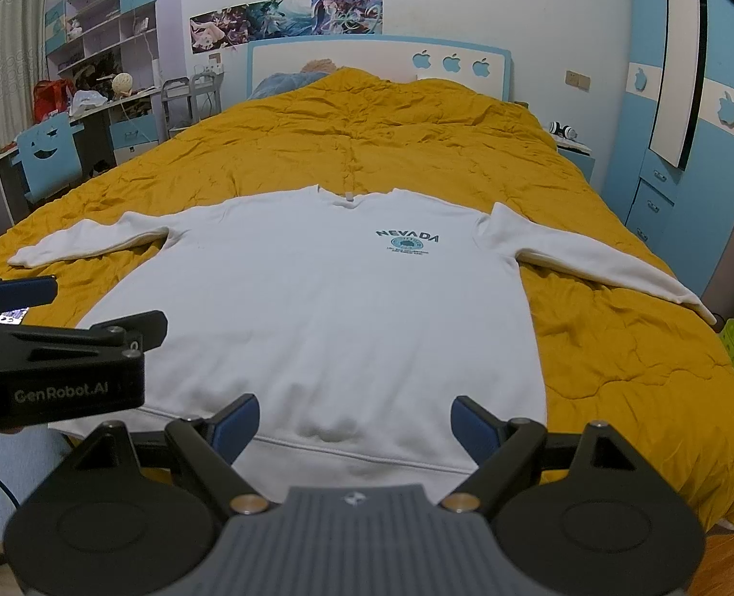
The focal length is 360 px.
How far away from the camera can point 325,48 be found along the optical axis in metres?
1.716

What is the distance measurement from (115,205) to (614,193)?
2393 millimetres

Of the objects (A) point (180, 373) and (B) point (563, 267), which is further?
(B) point (563, 267)

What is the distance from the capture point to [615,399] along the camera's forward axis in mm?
257

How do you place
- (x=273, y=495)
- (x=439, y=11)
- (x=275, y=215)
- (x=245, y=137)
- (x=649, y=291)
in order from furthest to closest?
(x=439, y=11)
(x=245, y=137)
(x=275, y=215)
(x=649, y=291)
(x=273, y=495)

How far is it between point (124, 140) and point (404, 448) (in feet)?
8.184

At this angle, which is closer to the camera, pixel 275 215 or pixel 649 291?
pixel 649 291

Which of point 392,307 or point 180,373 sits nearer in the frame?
point 180,373

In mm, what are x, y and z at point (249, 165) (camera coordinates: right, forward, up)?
(-312, 890, 360)

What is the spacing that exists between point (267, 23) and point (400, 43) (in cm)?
81.9

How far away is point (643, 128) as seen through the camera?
1.362 meters

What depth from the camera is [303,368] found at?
0.285 metres

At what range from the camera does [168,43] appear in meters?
1.609

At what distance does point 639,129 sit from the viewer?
1.394m

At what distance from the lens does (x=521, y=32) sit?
1.480 metres

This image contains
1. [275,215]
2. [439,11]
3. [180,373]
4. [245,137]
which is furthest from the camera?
[439,11]

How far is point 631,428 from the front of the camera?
0.225 meters

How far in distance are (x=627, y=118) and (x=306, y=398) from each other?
7.519ft

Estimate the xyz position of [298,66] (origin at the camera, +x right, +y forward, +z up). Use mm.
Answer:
(-394, 1789, 1372)

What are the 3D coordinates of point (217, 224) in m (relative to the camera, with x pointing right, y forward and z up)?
(-0.243, 0.546, 0.121)

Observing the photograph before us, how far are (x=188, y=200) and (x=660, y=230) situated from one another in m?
1.934

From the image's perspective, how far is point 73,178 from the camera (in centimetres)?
151.2

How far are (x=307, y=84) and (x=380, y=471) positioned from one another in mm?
1774
